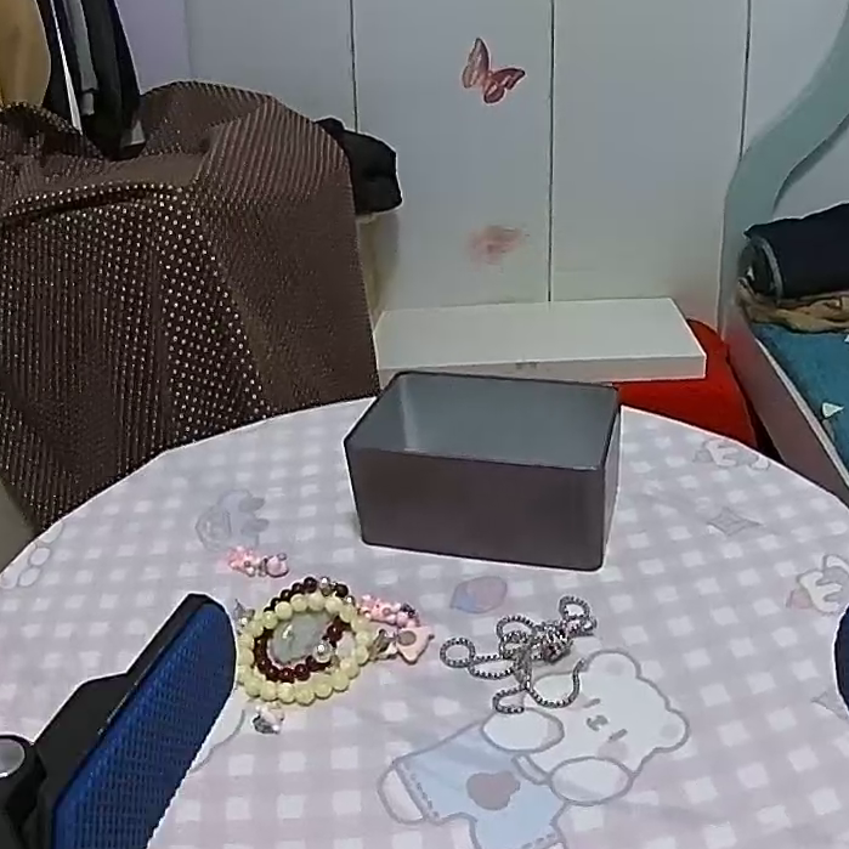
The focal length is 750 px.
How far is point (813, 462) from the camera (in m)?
1.108
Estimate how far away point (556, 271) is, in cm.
159.9
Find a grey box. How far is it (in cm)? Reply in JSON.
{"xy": [463, 464], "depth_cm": 38.8}
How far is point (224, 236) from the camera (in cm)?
82.3
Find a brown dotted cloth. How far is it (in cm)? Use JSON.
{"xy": [112, 311], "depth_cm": 78.9}
